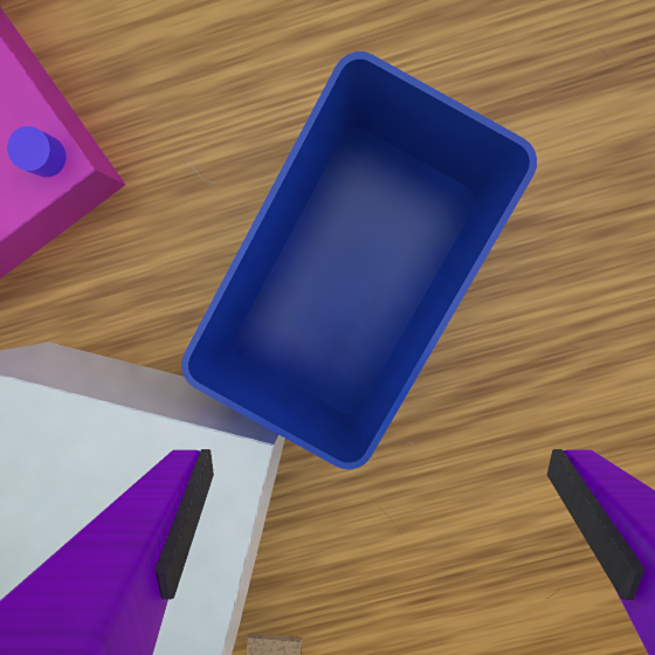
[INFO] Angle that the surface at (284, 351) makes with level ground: 0°
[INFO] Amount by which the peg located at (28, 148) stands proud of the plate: 1 centimeter
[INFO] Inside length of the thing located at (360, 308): 12 centimeters
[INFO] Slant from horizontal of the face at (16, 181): 0°
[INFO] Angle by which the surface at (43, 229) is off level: 90°
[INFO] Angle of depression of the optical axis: 85°
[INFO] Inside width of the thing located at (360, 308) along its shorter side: 7 centimeters
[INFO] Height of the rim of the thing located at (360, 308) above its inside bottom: 7 centimeters
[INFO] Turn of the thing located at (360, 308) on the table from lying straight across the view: 61°
